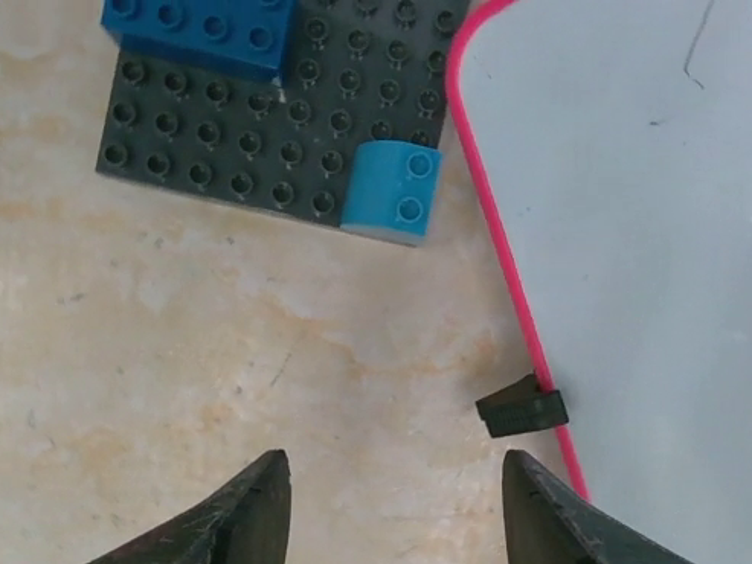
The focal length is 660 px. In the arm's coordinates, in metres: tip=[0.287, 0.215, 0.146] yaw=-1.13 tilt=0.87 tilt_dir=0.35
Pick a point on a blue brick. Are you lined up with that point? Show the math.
Blue brick: at (223, 37)
Where the gripper would land if lowered straight down: (370, 417)
Offset right in the picture ~ -0.056 m
Offset up in the picture ~ 0.139 m
Picture right, in the arm's axes = (cos(yaw), sin(yaw)) = (cos(-1.13), sin(-1.13)) = (0.427, -0.904)
Picture up, in the arm's axes = (-sin(yaw), cos(yaw)) = (0.904, 0.427)
Move = offset right * picture right + offset up * picture up = -0.056 * (0.427, -0.904) + 0.139 * (0.904, 0.427) = (0.102, 0.110) m
New position = tip + move = (0.287, 0.215) + (0.102, 0.110) = (0.389, 0.325) m
Length of the move = sqrt(0.102**2 + 0.110**2) = 0.150 m
Lined up (within 0.02 m)? 0.150 >= 0.02, so no
